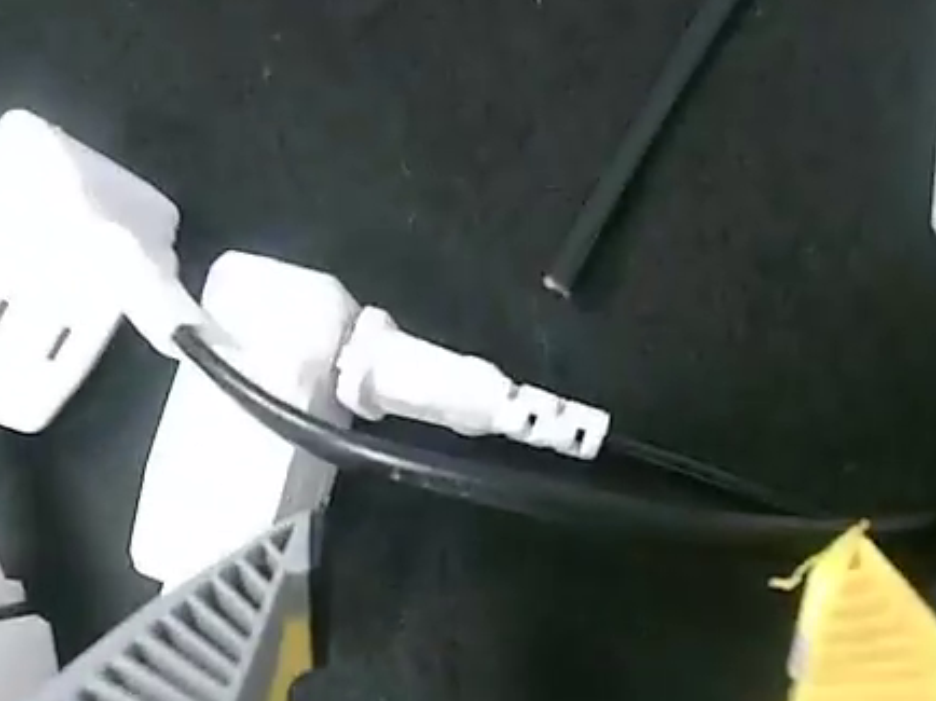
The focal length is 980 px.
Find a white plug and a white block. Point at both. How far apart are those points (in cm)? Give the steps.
White plug: pixel (456, 395), depth ≈ 14.3 cm
White block: pixel (229, 425), depth ≈ 14.1 cm
Difference across the image ≈ 3.3 cm
Depth difference = 14.3 − 14.1 = 0.2 cm
Distance = √(difference across the image² + depth difference²) = √(3.3² + 0.2²) = 3.3 cm
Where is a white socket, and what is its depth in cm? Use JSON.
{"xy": [26, 272], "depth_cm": 15.7}
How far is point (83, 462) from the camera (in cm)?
17.6
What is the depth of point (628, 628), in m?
0.144
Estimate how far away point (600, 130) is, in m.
0.164
